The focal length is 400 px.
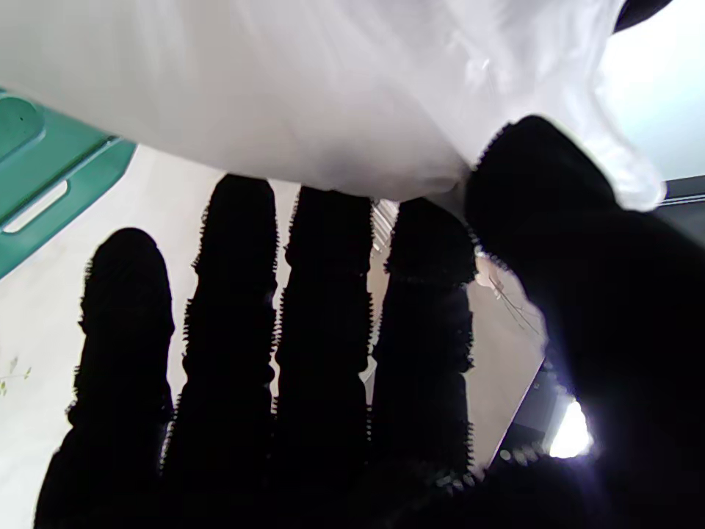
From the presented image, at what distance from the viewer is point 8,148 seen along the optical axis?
18.2 centimetres

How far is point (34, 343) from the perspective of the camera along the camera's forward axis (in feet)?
1.621

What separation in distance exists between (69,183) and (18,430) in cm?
34.9

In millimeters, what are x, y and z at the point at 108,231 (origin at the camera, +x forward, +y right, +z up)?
(549, -355, 49)

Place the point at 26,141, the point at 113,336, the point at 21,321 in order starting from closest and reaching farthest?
the point at 113,336
the point at 26,141
the point at 21,321

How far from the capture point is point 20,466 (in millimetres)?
485

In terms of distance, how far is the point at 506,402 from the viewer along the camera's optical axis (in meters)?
1.002

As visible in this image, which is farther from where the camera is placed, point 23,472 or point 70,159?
point 23,472

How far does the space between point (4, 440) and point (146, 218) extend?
347mm

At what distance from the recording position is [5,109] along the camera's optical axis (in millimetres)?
183

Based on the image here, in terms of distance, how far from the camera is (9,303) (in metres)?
0.477

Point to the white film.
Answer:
(324,88)

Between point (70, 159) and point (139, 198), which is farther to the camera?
point (139, 198)

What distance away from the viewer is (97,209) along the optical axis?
54.0 centimetres

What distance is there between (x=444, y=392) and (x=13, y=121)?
9.26 inches

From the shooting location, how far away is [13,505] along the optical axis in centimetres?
47.9

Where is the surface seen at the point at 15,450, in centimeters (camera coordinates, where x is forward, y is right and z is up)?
(48.1, -44.4, -24.5)

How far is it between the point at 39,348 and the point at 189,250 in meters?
0.241
